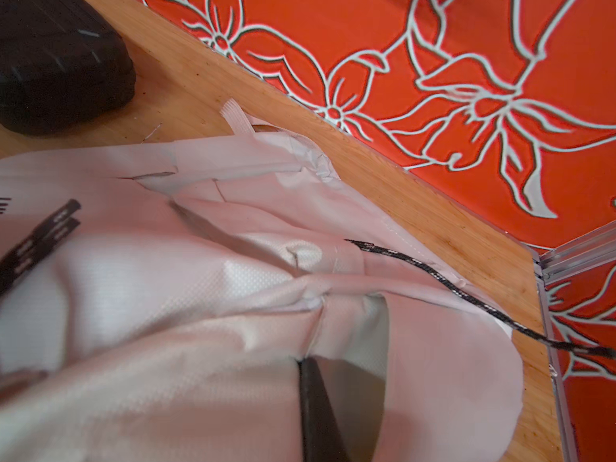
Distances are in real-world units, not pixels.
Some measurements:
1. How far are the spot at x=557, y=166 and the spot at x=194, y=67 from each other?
55.9 cm
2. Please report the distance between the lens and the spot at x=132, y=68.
30.4 cm
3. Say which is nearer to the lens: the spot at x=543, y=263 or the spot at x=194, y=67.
the spot at x=194, y=67
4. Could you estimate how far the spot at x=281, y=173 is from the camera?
31.4 cm
